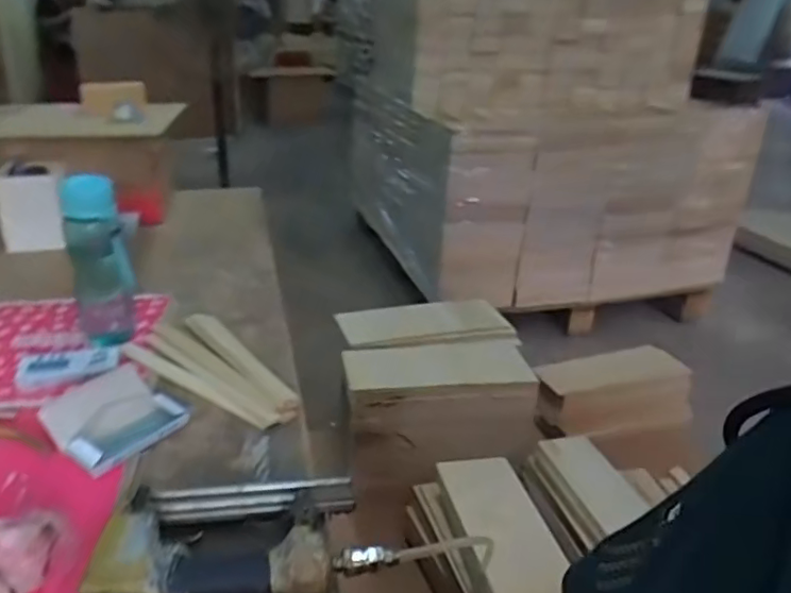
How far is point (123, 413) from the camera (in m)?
0.707
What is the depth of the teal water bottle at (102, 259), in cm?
84.3
